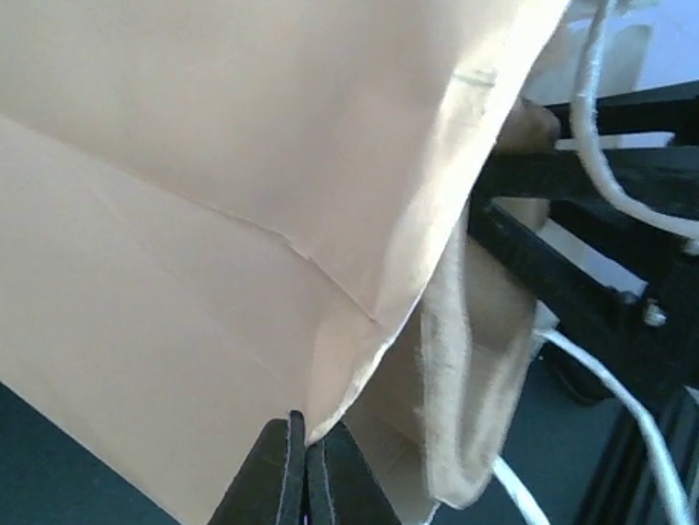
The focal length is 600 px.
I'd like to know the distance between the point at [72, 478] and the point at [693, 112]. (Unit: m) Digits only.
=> 0.295
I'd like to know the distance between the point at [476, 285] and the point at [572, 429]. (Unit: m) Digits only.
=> 0.419
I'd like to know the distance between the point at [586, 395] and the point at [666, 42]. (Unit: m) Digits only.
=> 0.315
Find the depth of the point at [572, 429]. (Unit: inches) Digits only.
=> 20.9
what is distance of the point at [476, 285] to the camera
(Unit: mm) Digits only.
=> 166
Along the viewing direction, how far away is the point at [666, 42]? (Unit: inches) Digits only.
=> 21.0
